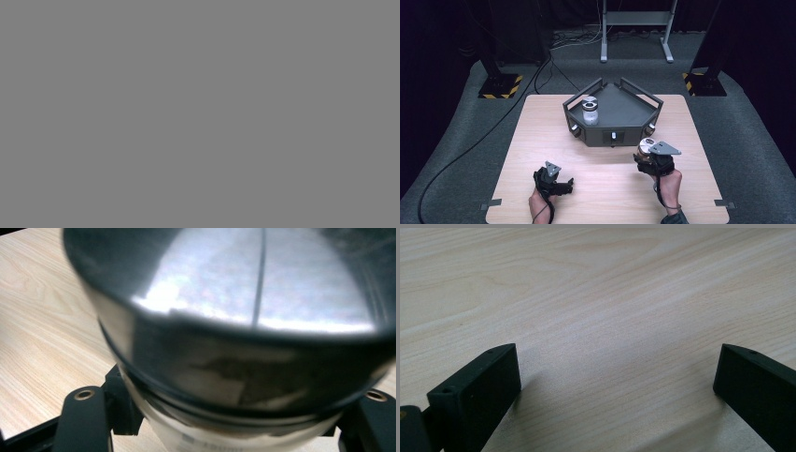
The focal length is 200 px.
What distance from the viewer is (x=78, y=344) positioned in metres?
0.228

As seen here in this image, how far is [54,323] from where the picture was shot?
24.3 cm

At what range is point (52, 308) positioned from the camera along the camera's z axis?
0.855 feet

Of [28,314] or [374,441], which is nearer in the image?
[374,441]

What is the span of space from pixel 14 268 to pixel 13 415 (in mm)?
248

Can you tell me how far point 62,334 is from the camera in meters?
0.235

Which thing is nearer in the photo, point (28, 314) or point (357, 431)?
point (357, 431)

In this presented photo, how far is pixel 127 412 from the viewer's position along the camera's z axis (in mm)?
72

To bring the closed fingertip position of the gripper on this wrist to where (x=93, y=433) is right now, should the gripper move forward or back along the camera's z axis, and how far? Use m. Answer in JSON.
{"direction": "back", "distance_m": 0.063}

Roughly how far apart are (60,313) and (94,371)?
0.347ft

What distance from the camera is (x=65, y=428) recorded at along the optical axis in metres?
0.050

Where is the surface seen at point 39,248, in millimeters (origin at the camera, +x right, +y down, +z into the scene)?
(-273, -157, 349)

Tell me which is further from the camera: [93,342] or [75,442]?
[93,342]

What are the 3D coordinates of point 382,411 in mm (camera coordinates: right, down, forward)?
(54, 21, 59)

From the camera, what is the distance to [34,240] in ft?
1.200

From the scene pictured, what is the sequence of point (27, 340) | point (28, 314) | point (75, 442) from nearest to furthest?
point (75, 442), point (27, 340), point (28, 314)

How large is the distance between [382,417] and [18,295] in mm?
369

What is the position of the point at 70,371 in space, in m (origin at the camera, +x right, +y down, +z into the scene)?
(-0.129, 0.033, 0.205)

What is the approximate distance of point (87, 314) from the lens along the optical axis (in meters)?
0.258

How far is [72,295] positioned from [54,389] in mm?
142

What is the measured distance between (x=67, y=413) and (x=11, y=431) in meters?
0.173

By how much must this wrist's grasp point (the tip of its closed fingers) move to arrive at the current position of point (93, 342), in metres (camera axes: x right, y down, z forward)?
(-0.128, -0.004, 0.119)

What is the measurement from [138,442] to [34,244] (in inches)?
15.59

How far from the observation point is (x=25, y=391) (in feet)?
0.621

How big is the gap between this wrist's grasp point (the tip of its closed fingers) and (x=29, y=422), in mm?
177

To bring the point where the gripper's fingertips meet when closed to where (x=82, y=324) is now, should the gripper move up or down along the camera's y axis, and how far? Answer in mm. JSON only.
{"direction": "up", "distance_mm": 25}

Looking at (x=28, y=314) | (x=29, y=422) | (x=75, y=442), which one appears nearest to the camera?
(x=75, y=442)
